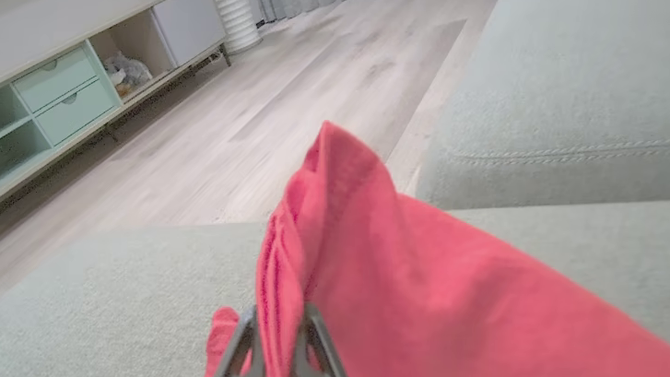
> Which is the closer of the two, the point at (293, 61) or the point at (264, 164)?
the point at (264, 164)
> depth from camera for the point at (135, 115)
2.73 meters
> How distant is the point at (285, 71) from the point at (542, 194)?
2.12 meters
> What's the z-distance of the point at (287, 254) from the camera?
0.10 meters
> Give the 3D distance separating the point at (135, 115) and the point at (264, 164).
1.61 meters
